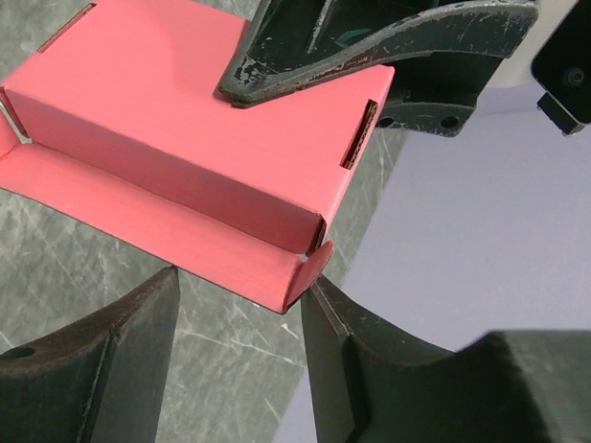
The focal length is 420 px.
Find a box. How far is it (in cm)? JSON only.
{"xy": [207, 179], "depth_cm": 13.6}
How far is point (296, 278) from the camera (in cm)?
14.0
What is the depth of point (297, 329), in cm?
65.9
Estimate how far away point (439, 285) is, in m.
0.640
